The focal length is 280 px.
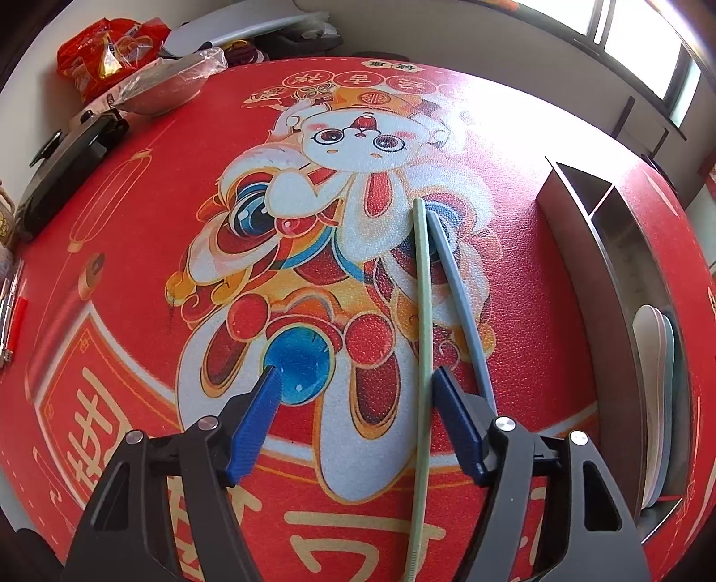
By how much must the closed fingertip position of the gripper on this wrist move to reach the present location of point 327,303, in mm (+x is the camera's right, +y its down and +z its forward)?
(-14, -32, 11)

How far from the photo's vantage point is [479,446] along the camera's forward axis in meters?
0.067

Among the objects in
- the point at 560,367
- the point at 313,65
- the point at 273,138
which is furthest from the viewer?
the point at 313,65

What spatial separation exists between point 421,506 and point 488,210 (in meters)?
0.186

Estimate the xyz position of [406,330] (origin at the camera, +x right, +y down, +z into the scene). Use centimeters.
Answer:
(2.5, 1.6, 13.5)

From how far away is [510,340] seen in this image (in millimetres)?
132

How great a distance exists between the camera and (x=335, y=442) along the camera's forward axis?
0.111m

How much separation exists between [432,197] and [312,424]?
0.523ft

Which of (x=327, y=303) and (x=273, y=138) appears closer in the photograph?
(x=327, y=303)

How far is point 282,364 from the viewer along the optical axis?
0.127 meters

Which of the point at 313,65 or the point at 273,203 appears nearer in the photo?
the point at 273,203

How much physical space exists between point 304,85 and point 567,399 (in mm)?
422

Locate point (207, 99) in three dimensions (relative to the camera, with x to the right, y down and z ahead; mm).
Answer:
(-220, -295, 287)

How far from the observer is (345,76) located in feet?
0.968

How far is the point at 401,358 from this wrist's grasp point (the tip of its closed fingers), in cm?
2.3

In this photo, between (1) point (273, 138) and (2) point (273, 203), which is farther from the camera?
(1) point (273, 138)

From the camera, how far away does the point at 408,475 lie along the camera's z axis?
0.104 m

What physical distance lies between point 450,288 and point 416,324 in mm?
29

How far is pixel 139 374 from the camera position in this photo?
0.120 m

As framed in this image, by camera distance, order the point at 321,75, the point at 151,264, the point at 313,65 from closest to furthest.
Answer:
the point at 151,264 < the point at 321,75 < the point at 313,65

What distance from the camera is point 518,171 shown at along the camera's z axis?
0.655ft

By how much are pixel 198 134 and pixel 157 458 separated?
316mm

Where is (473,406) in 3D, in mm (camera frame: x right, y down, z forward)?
(40, 37, 84)

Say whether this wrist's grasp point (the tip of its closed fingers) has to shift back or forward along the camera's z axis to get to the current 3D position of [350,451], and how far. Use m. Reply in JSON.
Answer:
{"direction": "back", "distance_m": 0.021}

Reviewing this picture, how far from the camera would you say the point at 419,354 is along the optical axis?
5.09 inches

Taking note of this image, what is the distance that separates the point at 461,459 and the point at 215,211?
20.3 cm

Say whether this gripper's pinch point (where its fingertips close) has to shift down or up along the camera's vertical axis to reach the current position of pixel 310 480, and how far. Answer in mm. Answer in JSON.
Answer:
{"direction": "down", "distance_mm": 47}
